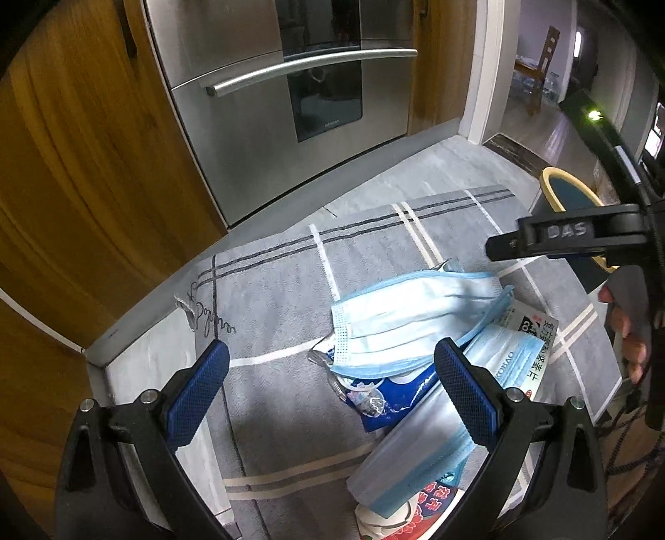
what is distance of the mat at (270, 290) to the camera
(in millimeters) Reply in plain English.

From where the picture was taken, the mat at (270, 290) is about 272mm away.

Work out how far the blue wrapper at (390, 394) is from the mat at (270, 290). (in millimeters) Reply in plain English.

The segment joining the blue wrapper at (390, 394) and the mat at (270, 290) has a length of 163mm.

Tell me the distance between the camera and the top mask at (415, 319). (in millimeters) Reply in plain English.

The top mask at (415, 319) has a depth from the camera of 203mm.

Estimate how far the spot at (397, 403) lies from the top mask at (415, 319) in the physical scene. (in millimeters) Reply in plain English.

A string stretched from the top mask at (415, 319) to the spot at (397, 403) would measure 72mm.

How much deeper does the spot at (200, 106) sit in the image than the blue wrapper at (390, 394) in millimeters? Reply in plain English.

Seen from the camera, the spot at (200, 106) lies further off than the blue wrapper at (390, 394) by about 110mm.

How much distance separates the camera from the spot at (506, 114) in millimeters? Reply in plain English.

The spot at (506, 114) is at a depth of 1150mm.

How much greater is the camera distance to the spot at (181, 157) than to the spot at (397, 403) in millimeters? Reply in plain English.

With the spot at (397, 403) set to zero depth, the spot at (181, 157) sits at 151mm.

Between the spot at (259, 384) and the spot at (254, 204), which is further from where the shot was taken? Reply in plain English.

Of the spot at (254, 204) and the spot at (259, 384), the one with the larger depth is the spot at (254, 204).

